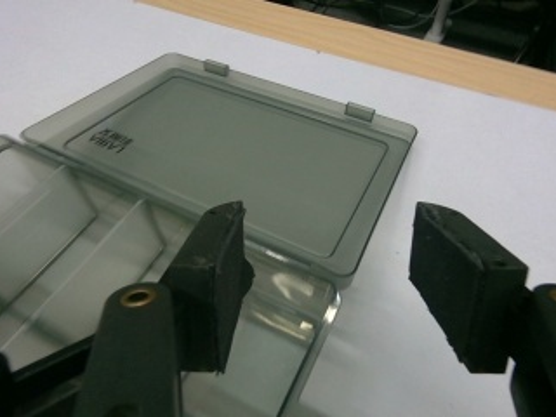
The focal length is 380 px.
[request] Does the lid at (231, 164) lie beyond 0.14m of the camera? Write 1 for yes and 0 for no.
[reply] 1
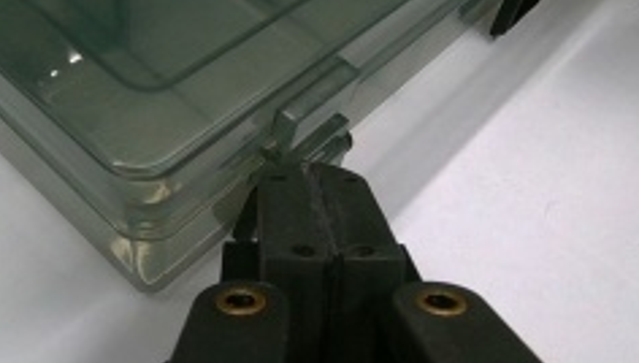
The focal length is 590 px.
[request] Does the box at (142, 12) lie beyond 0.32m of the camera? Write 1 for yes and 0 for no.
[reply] 0
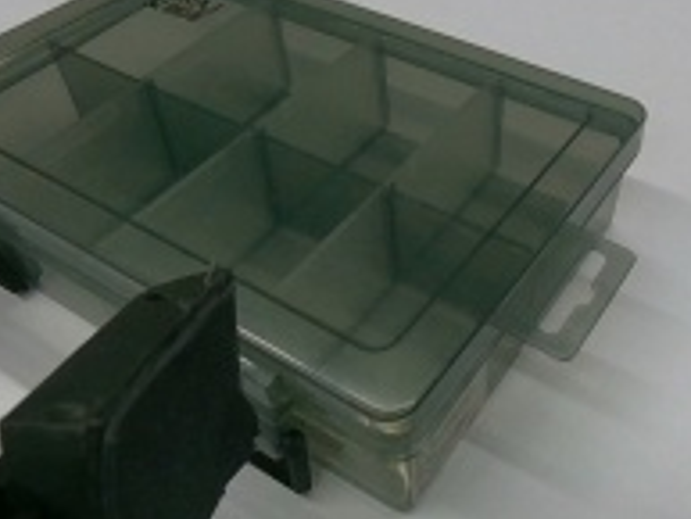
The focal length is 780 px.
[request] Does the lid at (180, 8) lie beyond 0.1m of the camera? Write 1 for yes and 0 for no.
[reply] 1
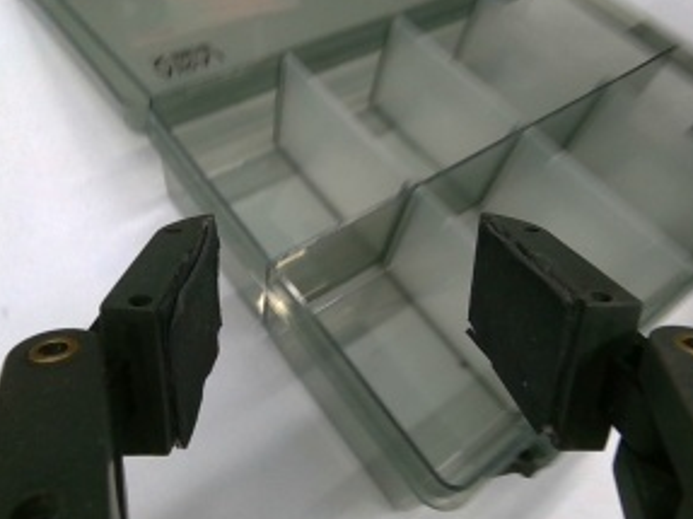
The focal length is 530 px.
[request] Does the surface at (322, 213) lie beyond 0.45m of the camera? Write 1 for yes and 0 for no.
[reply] 0
